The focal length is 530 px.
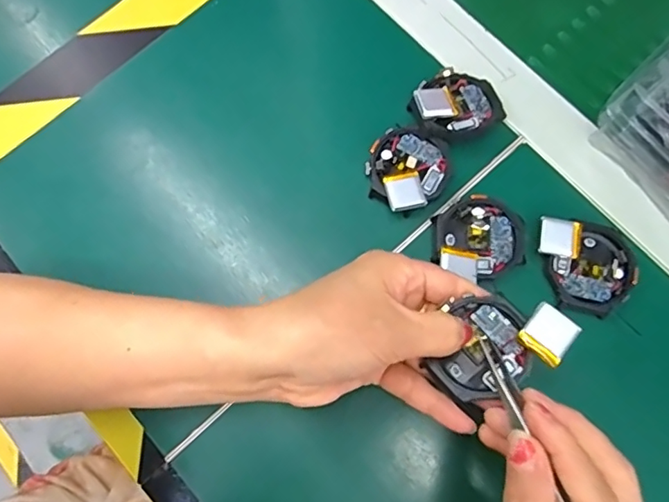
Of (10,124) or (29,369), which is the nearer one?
(29,369)

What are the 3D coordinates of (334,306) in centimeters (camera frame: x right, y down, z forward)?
(0.0, 2.4, 23.2)

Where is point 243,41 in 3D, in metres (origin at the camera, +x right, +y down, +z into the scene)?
(-0.065, -0.151, 0.387)

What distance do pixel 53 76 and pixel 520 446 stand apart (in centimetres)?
34.8

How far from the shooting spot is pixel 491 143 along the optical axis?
0.331 meters

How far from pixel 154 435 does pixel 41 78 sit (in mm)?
237

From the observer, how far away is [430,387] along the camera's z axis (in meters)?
0.255

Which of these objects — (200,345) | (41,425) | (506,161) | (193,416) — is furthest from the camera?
(41,425)

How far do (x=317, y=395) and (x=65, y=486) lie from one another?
0.321 meters

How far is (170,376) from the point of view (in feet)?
0.802

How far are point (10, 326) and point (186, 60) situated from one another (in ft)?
0.691

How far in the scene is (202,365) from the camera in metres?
0.236

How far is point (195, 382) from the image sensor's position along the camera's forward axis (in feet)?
0.806

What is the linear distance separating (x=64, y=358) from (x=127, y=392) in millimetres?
33

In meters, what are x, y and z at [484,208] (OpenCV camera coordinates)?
(0.089, -0.025, 0.315)

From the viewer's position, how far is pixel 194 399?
0.849ft

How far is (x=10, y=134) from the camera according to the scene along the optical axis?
1.105 feet

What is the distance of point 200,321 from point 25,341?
8.6 centimetres

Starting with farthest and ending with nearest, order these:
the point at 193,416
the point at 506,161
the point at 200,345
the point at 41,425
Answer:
the point at 41,425
the point at 506,161
the point at 193,416
the point at 200,345

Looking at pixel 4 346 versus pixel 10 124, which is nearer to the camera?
pixel 4 346

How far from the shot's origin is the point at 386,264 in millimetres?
251

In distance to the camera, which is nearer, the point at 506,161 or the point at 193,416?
the point at 193,416

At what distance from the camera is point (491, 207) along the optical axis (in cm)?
31.4
